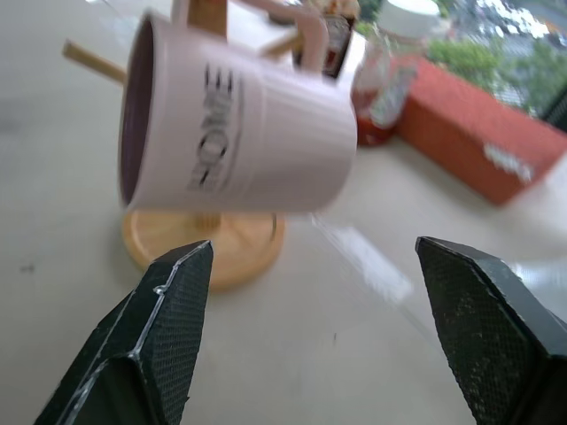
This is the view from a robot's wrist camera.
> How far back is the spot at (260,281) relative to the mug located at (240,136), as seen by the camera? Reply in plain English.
Along the optical axis, the spot at (260,281) lies beyond the mug located at (240,136) by 0.117 metres.
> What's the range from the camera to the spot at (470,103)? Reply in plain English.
The spot at (470,103) sits 0.401 metres from the camera.
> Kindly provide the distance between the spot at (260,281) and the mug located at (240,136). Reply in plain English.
The distance from the spot at (260,281) to the mug located at (240,136) is 0.143 metres.
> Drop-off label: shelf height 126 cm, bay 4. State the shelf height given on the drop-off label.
The shelf height on the label is 126 cm.
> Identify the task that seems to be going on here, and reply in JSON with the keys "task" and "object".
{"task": "taking a mug off a wooden mug stand or hanging it there", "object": "mug"}
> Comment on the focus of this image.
The image is somewhat blurry, especially in the background.
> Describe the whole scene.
A pale pink mug with dark lettering hangs sideways on a wooden stand with a round base, on a light-coloured surface. Two dark gripper fingers reach in from the bottom of the view. Behind the mug are a bottle with a white cap, a red box-like object and some greenery.
